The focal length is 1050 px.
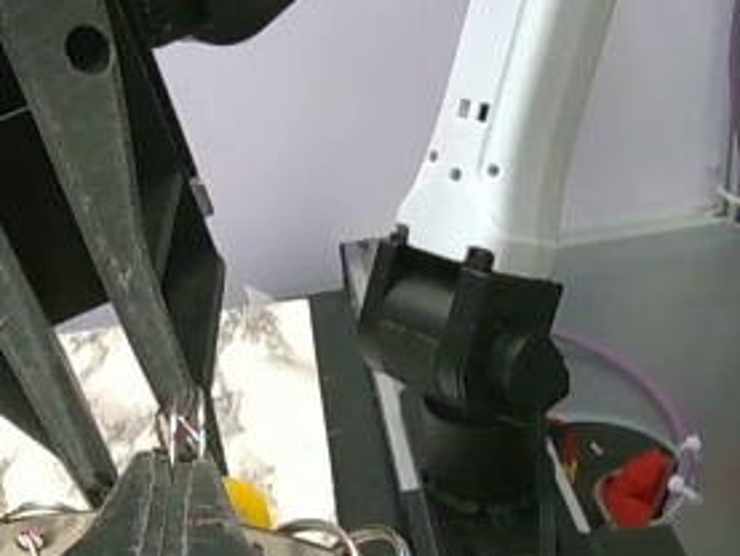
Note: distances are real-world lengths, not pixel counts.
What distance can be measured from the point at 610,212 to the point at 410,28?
210 mm

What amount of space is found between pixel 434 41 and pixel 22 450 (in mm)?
398

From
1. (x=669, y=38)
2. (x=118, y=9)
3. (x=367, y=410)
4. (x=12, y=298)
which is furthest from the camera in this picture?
(x=669, y=38)

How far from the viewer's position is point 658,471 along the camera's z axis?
1.862 ft

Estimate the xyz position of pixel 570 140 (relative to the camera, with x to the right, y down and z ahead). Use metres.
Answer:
(0.087, -0.060, 0.483)

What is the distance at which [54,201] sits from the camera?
217 millimetres

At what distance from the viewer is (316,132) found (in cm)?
77.7

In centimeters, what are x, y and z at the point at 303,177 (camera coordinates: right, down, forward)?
(-5.1, -7.4, 79.1)

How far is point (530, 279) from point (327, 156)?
1.103 feet

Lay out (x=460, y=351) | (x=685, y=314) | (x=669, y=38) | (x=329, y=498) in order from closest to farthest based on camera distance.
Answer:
(x=460, y=351), (x=329, y=498), (x=685, y=314), (x=669, y=38)

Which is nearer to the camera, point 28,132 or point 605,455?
point 28,132

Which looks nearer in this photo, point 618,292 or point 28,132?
point 28,132

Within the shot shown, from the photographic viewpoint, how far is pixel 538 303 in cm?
48.7

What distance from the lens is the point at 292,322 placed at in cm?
75.6

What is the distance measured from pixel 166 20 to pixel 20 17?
0.12 metres

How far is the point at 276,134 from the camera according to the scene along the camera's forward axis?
772mm

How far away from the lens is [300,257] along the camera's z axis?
821 millimetres

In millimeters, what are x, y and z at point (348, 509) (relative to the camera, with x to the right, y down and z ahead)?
(-12, 127, 573)

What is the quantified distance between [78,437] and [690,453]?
1.530 feet

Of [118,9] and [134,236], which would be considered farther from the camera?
[118,9]

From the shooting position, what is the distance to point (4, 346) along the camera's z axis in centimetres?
17.2

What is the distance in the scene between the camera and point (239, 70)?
2.450 ft
